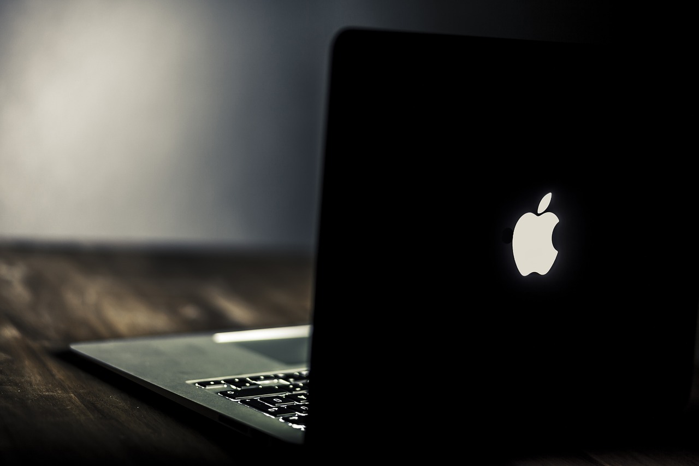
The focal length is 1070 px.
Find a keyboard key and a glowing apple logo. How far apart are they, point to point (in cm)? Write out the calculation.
Keyboard key: at (252, 391), depth ≈ 74.7 cm
Glowing apple logo: at (534, 240), depth ≈ 71.4 cm
Offset across the image ≈ 22.0 cm
Depth offset = 74.7 - 71.4 = 3.3 cm
Total distance = √(offset across the image² + depth offset²) = √(22.0² + 3.3²) = 22.2 cm
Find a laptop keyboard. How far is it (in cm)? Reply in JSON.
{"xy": [267, 393], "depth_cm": 74.6}
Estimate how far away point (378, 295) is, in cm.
65.7
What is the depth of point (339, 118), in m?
0.639
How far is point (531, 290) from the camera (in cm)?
71.7
